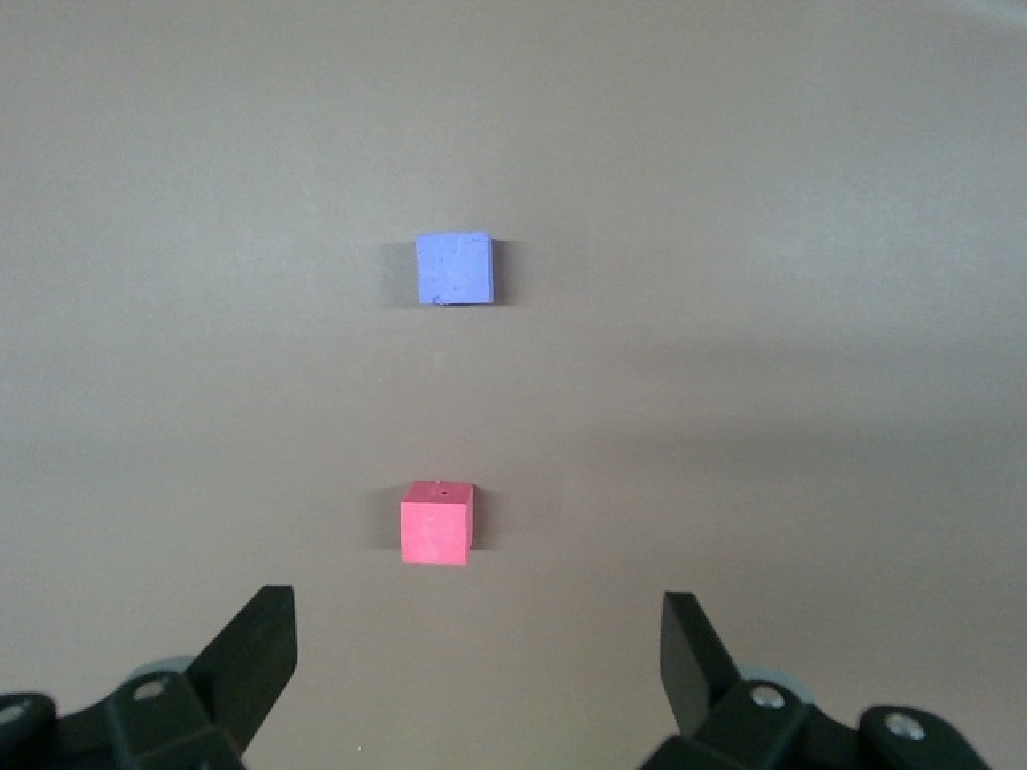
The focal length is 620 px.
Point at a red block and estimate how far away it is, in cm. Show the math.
Location: (437, 525)
Endpoints: (437, 482), (437, 563)
Apparent size = 563 - 482 = 81 px
Real size ≈ 7.8 cm
Depth = focal length * real size / apparent size = 620 * 7.8 / 81 = 59.7 cm
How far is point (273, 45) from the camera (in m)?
0.556
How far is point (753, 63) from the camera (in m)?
0.551
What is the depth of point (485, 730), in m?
0.662
